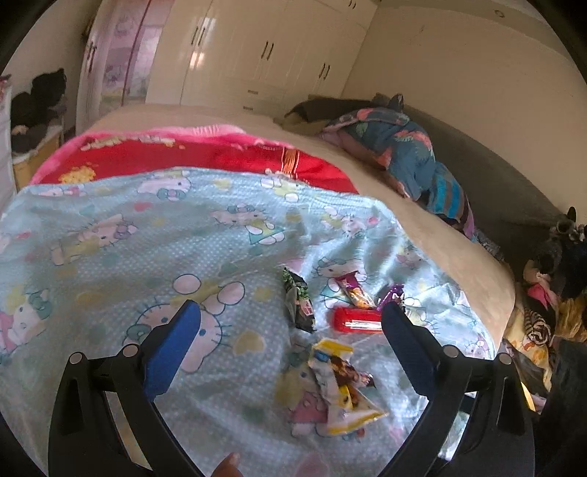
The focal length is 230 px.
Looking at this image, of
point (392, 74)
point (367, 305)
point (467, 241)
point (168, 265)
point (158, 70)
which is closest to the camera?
point (168, 265)

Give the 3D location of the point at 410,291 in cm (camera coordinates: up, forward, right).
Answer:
(-8.9, 35.3, 21.0)

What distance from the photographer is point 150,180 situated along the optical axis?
1.087ft

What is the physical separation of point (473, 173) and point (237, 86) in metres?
2.423

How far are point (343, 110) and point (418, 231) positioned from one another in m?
0.998

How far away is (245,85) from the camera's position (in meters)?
2.032

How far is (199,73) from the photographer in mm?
1711

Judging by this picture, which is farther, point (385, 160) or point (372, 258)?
point (385, 160)

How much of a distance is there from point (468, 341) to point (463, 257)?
1.725 ft

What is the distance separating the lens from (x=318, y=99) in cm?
137.5

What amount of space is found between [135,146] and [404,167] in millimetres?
1004

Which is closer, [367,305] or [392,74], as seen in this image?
[367,305]

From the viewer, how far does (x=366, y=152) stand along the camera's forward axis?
122.2 cm

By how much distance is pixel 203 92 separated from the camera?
1.885 metres

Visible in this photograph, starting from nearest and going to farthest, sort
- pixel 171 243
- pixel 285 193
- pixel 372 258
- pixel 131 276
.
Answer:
pixel 131 276, pixel 171 243, pixel 372 258, pixel 285 193

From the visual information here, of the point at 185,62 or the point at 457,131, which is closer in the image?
the point at 457,131

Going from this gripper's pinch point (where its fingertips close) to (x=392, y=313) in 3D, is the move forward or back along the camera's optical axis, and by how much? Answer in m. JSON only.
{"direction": "back", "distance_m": 0.031}

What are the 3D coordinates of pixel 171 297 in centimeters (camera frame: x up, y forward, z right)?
(-5.9, 20.9, -12.7)

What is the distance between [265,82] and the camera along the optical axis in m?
2.089

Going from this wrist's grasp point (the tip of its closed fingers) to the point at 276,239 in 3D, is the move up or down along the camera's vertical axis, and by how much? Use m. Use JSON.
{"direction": "up", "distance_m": 0.038}

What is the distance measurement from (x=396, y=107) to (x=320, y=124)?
809 millimetres

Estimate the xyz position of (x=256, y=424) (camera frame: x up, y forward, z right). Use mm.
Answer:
(-155, 142, -30)

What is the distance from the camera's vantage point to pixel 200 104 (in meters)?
1.976

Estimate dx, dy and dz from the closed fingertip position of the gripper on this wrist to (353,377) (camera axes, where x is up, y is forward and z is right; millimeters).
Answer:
(-90, 44, 57)

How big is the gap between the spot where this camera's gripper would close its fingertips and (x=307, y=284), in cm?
16.7

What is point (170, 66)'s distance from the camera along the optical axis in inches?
59.15

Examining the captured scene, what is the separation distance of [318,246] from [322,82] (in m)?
2.854
